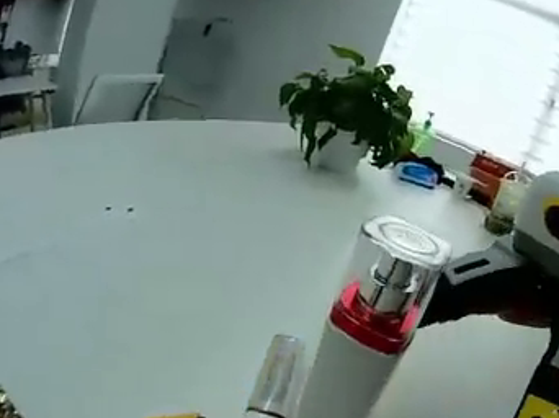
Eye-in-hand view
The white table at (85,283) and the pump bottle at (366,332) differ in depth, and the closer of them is the pump bottle.
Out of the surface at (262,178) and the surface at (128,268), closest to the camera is the surface at (128,268).
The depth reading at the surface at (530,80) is 1.73 metres.
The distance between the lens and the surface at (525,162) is 1.83 metres.
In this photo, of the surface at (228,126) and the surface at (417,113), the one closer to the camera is the surface at (228,126).
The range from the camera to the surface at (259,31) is 2.80 metres.
